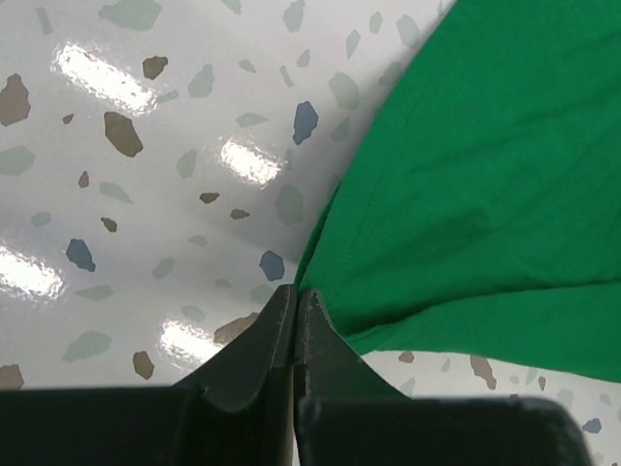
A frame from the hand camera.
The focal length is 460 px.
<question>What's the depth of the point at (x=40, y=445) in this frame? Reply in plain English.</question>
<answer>The camera is separated from the point at (x=40, y=445) by 3.2 cm.</answer>
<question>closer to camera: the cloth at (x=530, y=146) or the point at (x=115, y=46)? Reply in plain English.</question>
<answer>When the cloth at (x=530, y=146) and the point at (x=115, y=46) are compared by distance to the camera, the closer is the point at (x=115, y=46).</answer>
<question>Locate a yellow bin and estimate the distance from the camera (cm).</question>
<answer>I don't see any yellow bin in this image.</answer>
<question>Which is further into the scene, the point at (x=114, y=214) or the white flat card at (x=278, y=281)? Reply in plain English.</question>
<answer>I can't find the white flat card in this picture.</answer>
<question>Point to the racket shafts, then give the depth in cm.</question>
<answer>The camera can't see the racket shafts from here.</answer>
